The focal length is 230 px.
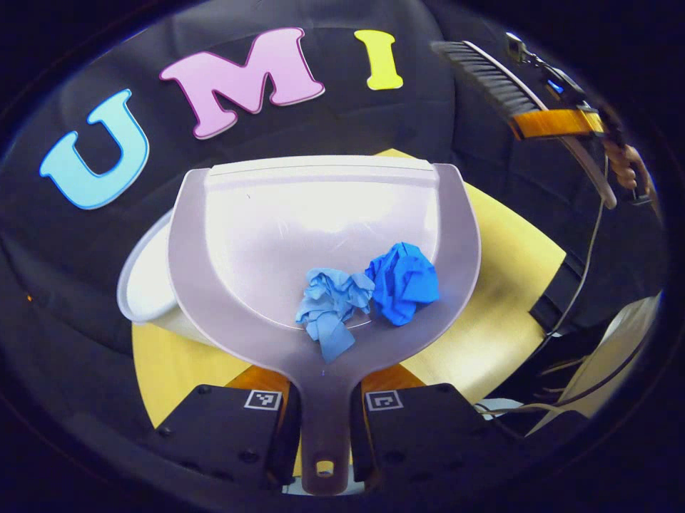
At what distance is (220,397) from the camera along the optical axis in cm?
6.3

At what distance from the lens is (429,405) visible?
63mm

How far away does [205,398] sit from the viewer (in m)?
0.059

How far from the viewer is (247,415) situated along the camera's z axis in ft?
0.181

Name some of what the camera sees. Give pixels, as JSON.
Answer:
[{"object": "dark blue wad", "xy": [404, 281]}, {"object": "pale grey dustpan", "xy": [267, 235]}, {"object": "light blue paper wad", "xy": [328, 310]}, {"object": "broom", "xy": [489, 71]}, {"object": "white ribbed garbage bin", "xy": [143, 285]}]
